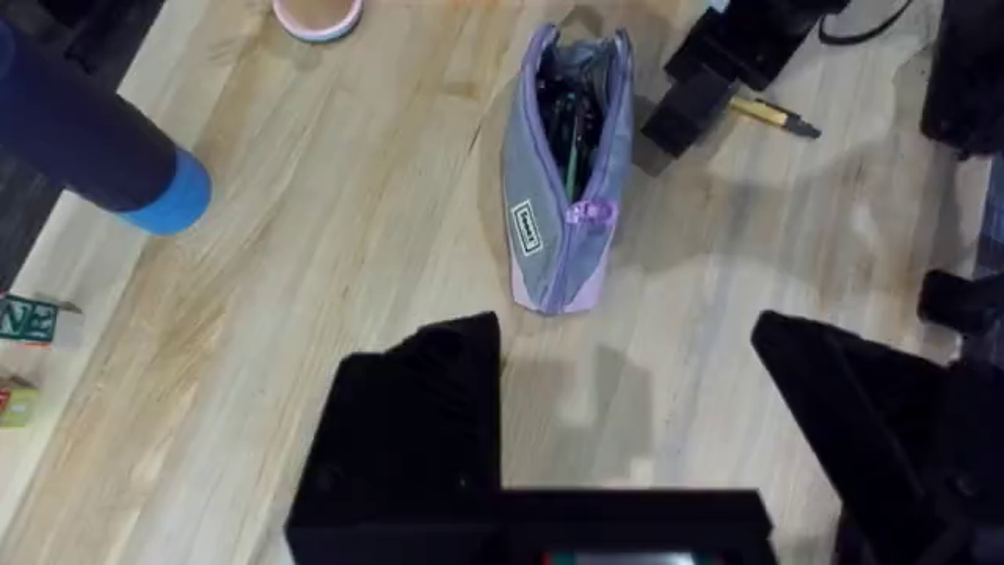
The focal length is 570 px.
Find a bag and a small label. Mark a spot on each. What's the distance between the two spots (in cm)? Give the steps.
Bag: at (559, 217), depth: about 40.8 cm
Small label: at (531, 244), depth: about 43.8 cm
Offset across the image: about 2.5 cm
Depth offset = 43.8 - 40.8 = 3.0 cm
Total distance = sqrt(offset across the image^2 + depth offset^2) = sqrt(2.5^2 + 3.0^2) = 3.9 cm
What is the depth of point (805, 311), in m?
0.485
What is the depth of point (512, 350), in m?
0.472
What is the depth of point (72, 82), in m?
0.342
